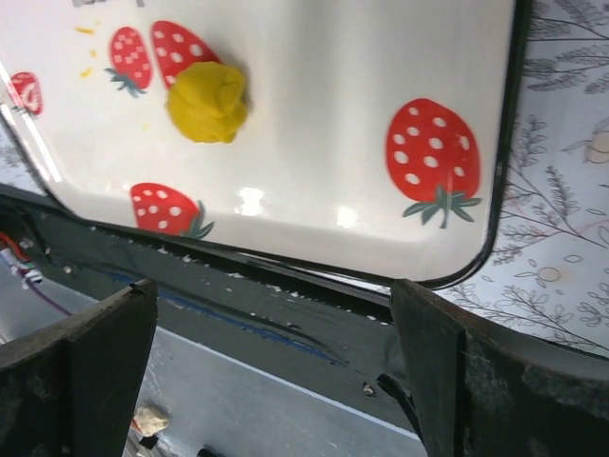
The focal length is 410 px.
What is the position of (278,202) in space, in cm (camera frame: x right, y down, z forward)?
(-1.7, -1.6, 25.3)

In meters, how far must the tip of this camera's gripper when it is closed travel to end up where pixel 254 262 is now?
0.157

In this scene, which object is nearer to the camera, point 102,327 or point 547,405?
point 547,405

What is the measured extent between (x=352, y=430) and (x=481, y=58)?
0.332 m

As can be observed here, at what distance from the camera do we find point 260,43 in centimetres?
19.6

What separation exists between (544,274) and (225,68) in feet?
0.609

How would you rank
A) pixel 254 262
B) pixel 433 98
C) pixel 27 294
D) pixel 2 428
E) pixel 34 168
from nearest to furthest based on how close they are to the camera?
1. pixel 2 428
2. pixel 433 98
3. pixel 254 262
4. pixel 34 168
5. pixel 27 294

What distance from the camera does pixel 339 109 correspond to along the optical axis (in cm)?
20.1

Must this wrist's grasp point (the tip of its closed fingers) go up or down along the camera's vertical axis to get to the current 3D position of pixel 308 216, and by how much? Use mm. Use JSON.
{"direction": "up", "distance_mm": 27}

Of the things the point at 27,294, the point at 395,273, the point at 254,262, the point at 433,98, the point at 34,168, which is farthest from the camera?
the point at 27,294

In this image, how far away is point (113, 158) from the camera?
0.296 m

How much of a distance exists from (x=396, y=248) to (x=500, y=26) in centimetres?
11.8

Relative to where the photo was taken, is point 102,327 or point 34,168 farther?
point 34,168

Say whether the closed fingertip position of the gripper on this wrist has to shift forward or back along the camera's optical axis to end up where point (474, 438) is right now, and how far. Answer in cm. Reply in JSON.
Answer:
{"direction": "back", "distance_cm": 5.9}

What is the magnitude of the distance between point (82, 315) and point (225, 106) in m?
0.127

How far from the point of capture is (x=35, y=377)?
0.070 m

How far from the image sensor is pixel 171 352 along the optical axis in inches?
18.12

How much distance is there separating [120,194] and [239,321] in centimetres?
14.6

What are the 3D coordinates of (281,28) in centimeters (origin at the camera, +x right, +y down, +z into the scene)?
(-1.1, -9.1, 18.8)

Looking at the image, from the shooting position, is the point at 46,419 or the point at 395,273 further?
the point at 395,273

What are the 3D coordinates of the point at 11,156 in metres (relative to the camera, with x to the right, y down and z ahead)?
(-0.278, -0.068, 0.369)

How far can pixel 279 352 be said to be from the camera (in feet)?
1.157

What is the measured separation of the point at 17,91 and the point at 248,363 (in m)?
0.300

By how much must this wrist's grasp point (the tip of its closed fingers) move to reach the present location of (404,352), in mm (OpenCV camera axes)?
(44, 20, -13)

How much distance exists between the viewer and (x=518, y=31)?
0.505 feet

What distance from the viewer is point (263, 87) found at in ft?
0.686

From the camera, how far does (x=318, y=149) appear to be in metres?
0.219
